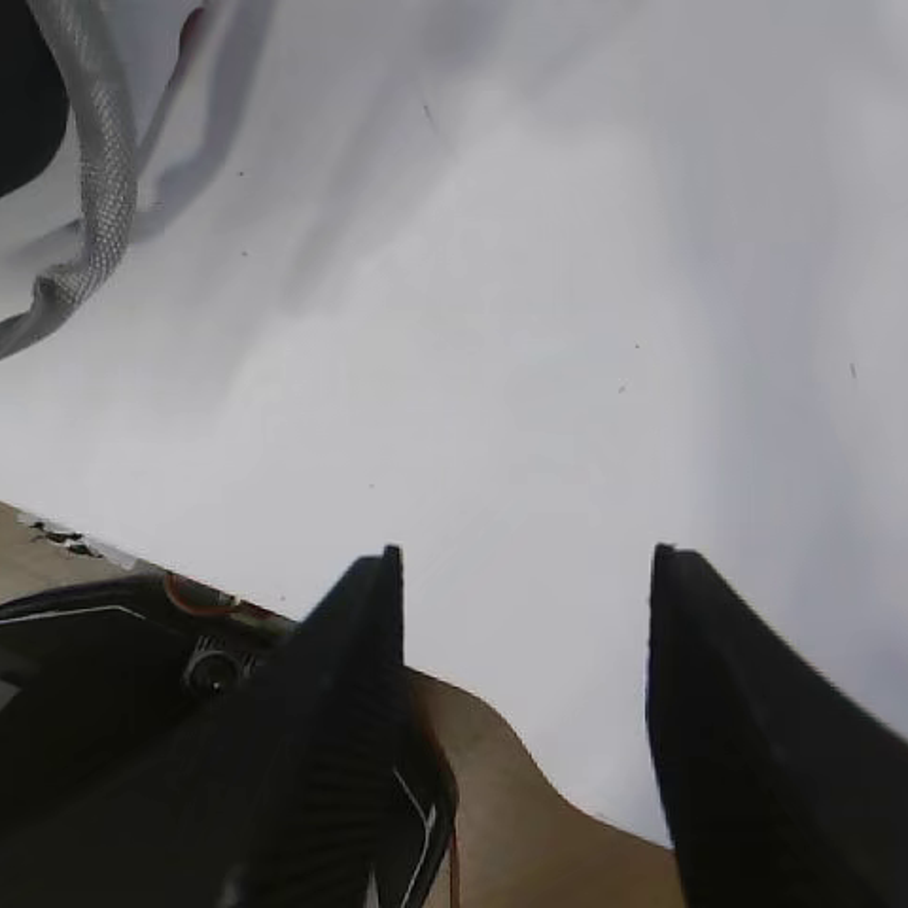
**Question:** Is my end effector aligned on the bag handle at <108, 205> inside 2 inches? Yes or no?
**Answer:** No.

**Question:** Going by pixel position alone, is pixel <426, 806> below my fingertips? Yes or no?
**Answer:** Yes.

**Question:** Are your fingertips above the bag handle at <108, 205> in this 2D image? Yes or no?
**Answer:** No.

